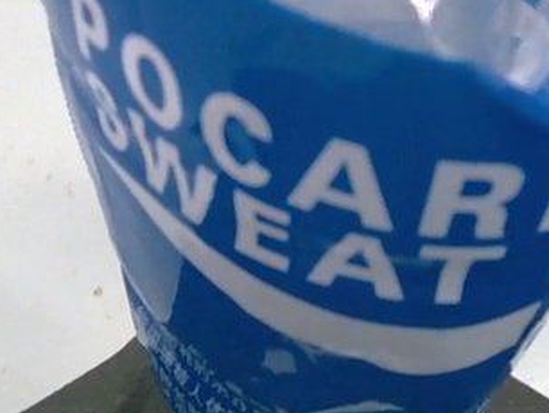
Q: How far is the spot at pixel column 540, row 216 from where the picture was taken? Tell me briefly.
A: 5.4 centimetres from the camera.
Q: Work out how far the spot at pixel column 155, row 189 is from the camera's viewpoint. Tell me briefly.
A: Estimated at 6.1 centimetres.
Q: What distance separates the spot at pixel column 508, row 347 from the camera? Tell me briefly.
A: It's about 6.8 centimetres away.
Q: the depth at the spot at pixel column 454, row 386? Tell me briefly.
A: Maybe 7.0 centimetres.
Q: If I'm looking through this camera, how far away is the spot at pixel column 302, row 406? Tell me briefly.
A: About 7.1 centimetres.
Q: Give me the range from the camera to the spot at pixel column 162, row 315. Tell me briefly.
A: Its depth is about 7.4 centimetres.
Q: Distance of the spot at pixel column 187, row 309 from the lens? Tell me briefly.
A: About 7.0 centimetres from the camera.
